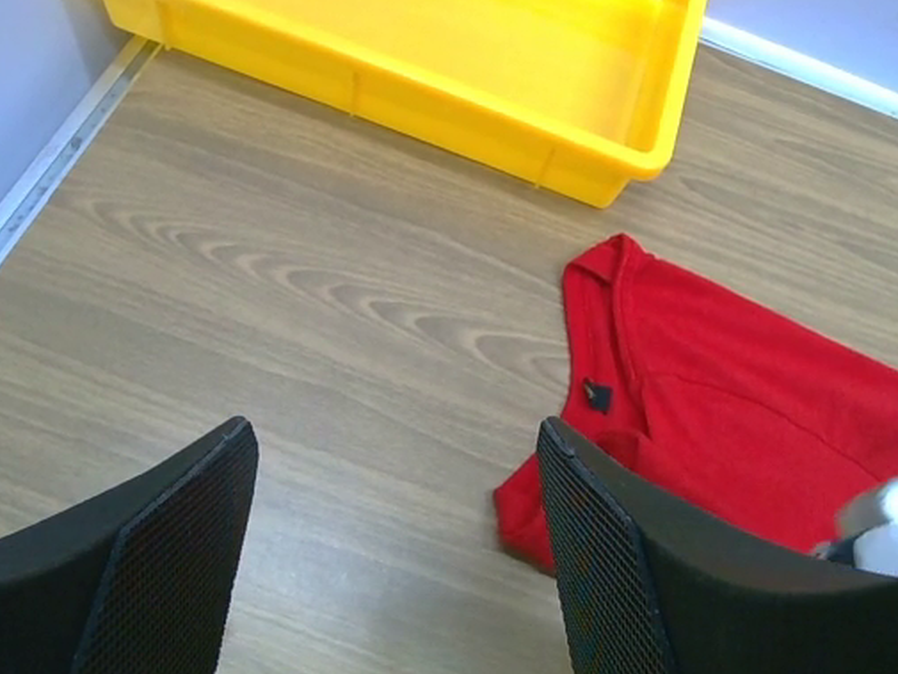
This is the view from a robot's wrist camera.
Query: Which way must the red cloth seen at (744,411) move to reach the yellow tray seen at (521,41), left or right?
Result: left
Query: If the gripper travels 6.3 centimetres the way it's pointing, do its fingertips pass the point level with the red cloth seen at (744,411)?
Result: no
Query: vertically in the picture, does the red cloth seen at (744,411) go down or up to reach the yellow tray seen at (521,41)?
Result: up
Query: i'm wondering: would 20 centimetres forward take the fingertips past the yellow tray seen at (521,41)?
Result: no
